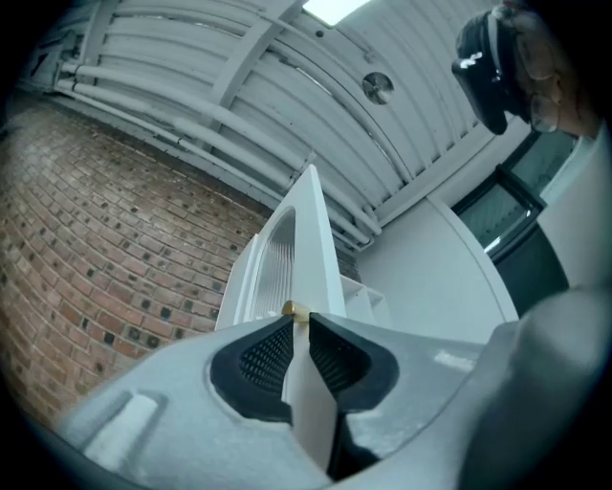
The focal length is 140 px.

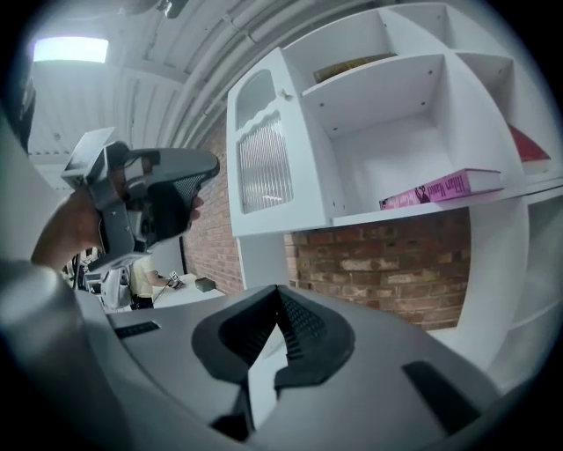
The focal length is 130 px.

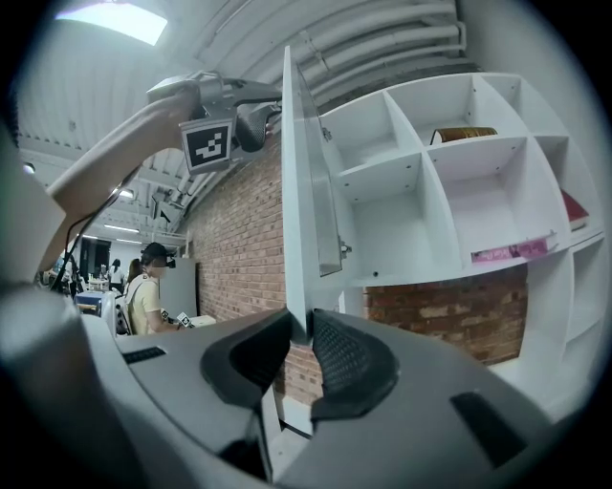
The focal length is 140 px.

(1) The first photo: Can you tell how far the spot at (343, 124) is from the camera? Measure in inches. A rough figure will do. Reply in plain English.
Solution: It's roughly 39 inches from the lens.
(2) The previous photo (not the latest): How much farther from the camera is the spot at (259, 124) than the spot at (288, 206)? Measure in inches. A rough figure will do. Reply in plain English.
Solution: Close to 2 inches.
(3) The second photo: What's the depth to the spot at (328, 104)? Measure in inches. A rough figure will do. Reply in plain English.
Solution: Roughly 11 inches from the viewpoint.
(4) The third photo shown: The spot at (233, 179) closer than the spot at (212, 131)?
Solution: no
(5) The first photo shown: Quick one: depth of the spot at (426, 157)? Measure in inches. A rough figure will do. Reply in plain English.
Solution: Around 44 inches.
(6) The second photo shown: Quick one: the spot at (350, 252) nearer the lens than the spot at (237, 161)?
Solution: no
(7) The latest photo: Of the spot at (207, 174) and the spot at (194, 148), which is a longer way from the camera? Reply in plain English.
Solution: The spot at (207, 174), I'd say.
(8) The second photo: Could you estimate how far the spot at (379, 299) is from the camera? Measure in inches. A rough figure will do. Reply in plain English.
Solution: The camera is 16 inches from the spot at (379, 299).
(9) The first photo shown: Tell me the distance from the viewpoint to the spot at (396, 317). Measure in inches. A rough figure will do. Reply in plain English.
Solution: The spot at (396, 317) sits about 43 inches away.
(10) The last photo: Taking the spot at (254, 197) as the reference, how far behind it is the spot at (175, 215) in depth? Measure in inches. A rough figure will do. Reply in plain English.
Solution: By about 51 inches.
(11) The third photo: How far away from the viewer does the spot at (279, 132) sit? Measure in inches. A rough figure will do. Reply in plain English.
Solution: I'd say 45 inches.
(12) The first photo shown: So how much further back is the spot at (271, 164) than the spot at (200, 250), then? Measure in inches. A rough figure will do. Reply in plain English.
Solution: My estimate is 11 inches.
